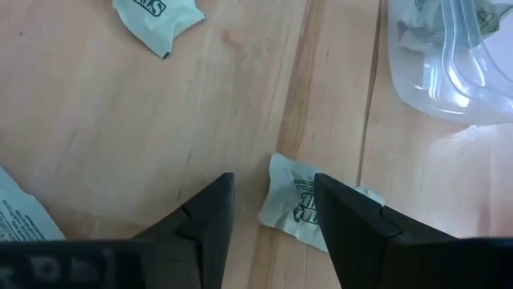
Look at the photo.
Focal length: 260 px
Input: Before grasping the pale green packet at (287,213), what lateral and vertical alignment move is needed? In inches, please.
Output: Right by 0.1 inches; down by 0.5 inches.
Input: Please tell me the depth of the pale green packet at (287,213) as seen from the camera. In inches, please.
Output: About 4.4 inches.
